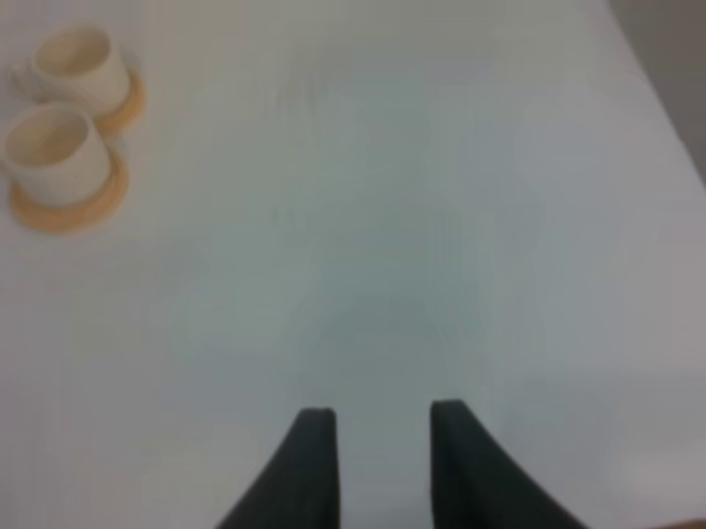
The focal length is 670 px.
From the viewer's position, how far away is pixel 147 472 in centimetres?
10.4

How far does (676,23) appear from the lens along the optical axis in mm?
610

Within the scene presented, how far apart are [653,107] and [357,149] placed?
0.702ft

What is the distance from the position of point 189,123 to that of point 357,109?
11.7 centimetres

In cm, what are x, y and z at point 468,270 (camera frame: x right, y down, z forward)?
(6.8, 0.3, 40.6)

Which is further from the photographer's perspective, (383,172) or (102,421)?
(383,172)

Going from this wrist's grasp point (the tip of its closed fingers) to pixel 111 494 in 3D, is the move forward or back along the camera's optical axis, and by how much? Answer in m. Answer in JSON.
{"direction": "back", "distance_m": 0.028}

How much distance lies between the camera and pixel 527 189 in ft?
1.436

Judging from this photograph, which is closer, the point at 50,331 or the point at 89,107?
the point at 50,331

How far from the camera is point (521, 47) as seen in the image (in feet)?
1.656

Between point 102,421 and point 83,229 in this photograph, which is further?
point 83,229

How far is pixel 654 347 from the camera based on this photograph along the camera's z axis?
0.380m

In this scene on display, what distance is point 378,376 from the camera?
0.372 m

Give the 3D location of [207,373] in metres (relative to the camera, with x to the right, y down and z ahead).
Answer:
(-0.082, 0.060, 0.374)

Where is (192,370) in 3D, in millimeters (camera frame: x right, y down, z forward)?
(-91, 59, 375)

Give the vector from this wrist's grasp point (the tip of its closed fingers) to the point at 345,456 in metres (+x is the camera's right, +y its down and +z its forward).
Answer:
(-0.007, 0.068, 0.225)

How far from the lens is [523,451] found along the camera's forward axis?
34.3 cm

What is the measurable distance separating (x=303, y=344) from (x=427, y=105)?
0.198m

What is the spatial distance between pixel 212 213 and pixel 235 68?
0.125 metres

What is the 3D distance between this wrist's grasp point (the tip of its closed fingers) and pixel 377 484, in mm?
235

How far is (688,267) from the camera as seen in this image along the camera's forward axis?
0.411 metres

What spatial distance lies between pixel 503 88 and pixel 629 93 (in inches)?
3.58

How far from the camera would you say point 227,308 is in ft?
1.295

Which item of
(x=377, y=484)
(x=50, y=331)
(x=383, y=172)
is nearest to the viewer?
(x=377, y=484)

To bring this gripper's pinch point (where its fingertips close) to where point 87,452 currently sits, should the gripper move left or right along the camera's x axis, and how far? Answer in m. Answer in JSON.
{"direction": "left", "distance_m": 0.137}

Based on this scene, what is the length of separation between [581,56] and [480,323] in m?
0.241

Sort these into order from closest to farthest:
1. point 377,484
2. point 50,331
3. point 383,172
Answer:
point 377,484 → point 50,331 → point 383,172
